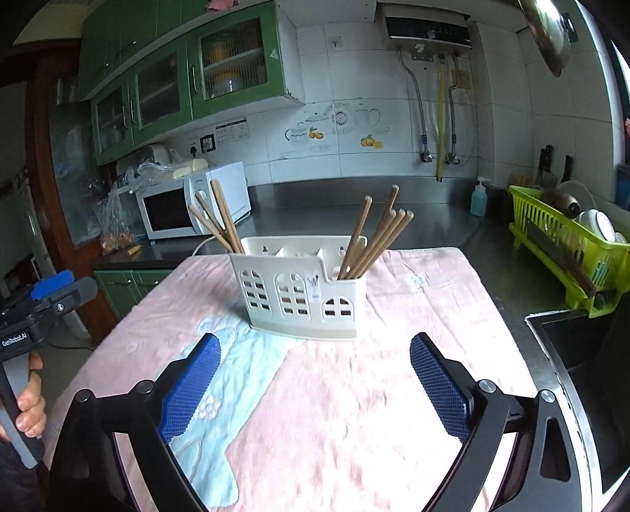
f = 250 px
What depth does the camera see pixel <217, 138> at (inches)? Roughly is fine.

~43 inches

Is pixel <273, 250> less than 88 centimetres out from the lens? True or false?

true

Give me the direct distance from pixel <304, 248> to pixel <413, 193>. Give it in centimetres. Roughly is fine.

~87 centimetres

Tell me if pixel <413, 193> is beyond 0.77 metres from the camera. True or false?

true

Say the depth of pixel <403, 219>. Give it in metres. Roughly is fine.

~0.23 metres

